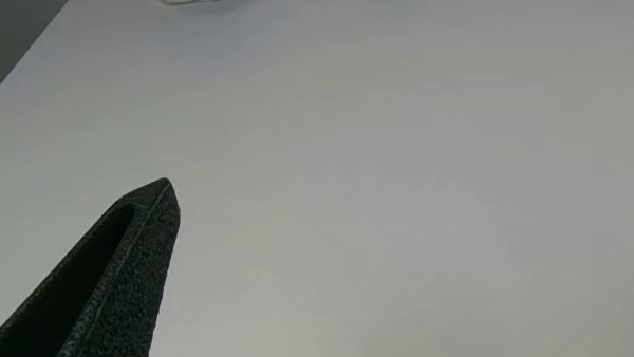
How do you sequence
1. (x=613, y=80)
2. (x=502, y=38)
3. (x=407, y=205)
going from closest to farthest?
(x=407, y=205)
(x=613, y=80)
(x=502, y=38)

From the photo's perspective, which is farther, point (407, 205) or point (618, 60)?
point (618, 60)

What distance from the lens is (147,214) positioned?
11.2 centimetres

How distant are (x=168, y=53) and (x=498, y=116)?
0.239 metres

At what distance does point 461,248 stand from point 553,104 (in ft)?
0.379

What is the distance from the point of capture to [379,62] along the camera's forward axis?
42.0 cm

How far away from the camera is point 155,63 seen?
47.1 cm

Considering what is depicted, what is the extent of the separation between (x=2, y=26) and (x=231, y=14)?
0.504 meters

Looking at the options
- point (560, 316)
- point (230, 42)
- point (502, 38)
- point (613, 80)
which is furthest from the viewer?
point (230, 42)

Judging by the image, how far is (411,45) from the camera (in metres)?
0.426

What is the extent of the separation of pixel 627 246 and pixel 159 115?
0.274 metres

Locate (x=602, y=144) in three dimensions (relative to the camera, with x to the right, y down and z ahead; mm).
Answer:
(139, -17, 318)

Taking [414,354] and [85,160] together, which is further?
[85,160]

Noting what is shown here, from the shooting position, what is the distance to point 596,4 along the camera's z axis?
0.425 meters

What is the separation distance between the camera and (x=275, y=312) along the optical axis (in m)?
0.280

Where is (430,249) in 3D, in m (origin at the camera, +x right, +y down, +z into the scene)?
(0.049, 0.031, 0.289)

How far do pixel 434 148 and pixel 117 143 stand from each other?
0.596 feet

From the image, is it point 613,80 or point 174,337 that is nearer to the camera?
point 174,337

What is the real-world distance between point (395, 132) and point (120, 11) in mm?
291

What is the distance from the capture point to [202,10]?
0.529m

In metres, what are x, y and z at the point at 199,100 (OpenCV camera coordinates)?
(-0.069, -0.046, 0.423)

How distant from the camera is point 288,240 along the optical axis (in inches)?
12.24

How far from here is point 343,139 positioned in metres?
0.363
